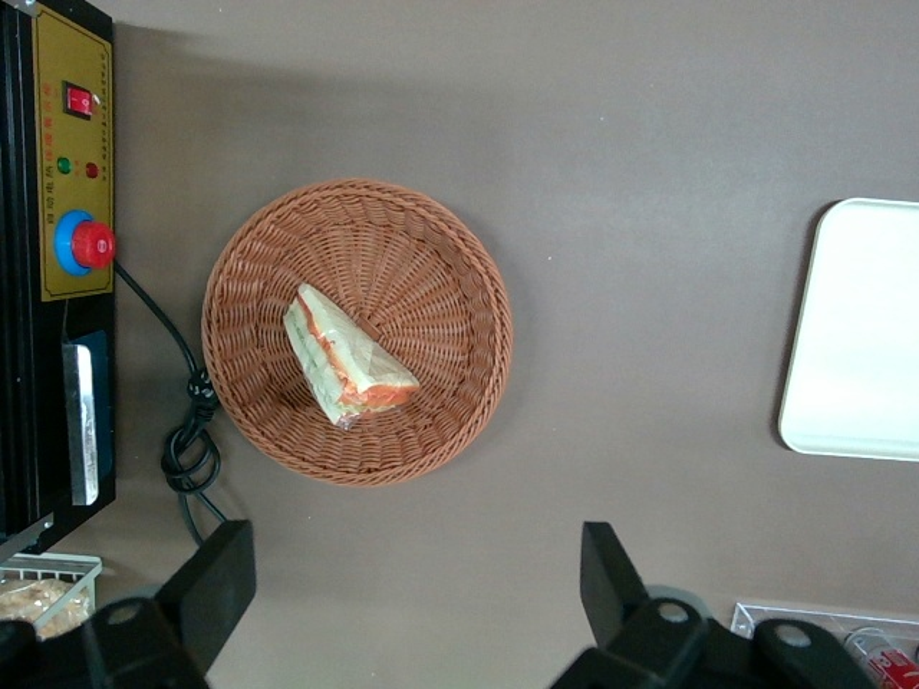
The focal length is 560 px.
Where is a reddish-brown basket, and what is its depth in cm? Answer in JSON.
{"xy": [447, 274], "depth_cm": 55.3}
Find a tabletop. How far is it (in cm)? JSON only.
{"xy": [646, 129], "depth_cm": 53.9}
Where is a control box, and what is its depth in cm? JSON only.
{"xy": [58, 257], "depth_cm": 46.8}
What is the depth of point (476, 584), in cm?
63.6
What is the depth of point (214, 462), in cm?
60.1
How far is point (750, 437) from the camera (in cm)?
59.9
